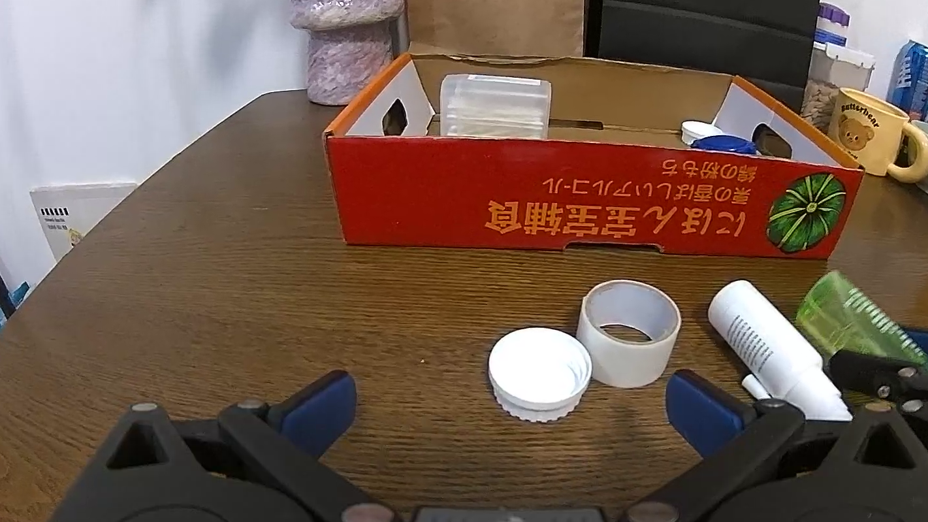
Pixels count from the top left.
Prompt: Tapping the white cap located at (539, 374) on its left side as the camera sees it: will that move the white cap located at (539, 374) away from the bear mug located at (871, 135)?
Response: No.

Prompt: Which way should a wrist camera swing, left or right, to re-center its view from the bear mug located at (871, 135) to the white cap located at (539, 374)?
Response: Left.

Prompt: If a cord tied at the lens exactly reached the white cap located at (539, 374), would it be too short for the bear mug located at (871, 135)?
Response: Yes.

